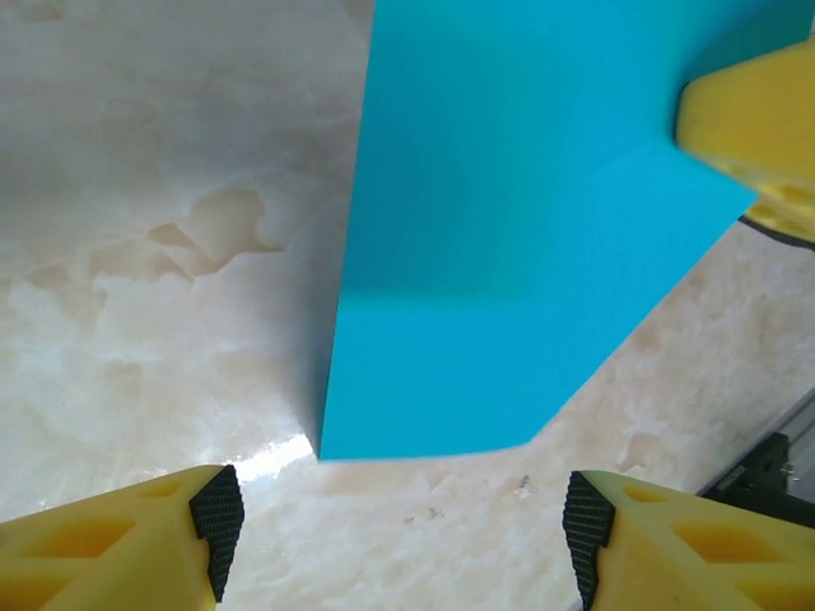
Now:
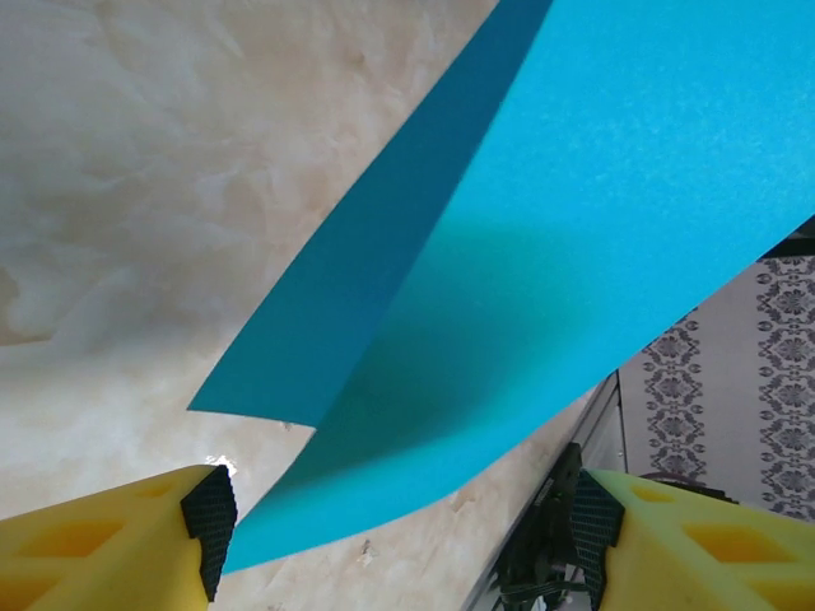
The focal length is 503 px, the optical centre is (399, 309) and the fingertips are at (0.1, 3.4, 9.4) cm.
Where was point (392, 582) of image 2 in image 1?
[547, 520]
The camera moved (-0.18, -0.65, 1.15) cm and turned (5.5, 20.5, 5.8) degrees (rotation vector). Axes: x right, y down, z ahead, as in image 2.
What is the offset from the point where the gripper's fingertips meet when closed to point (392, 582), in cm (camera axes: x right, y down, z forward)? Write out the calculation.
Match in image 1: (547, 520)
Lens distortion: small
Corrected for the turn = (547, 520) rotated by (-5.5, -20.5, -5.8) degrees = (388, 561)
Disparity in y = 561 − 582 = -21 px
Pixels from centre = 561 − 309 = 252 px
Depth = (focal length × move down − pixels from centre × move ahead) / disparity = (503 × (-0.65) − 252 × 1.15) / (-21) = (-326.95 − 289.8) / (-21) = -616.75 / (-21) = 29.4 cm
Right of the camera = (x − centre x) × depth / focal length = (392 − 399) × 29.4 / 503 = -0.4 cm
Down from the camera = (y − centre y) × depth / focal length = (582 − 309) × 29.4 / 503 = 16.0 cm
Offset = (right, down, depth) − fingertips = (-0.4, 16.0, 29.4) − (0.1, 3.4, 9.4) = (-0.5, 12.6, 20.0) cm
Between the fingers? no
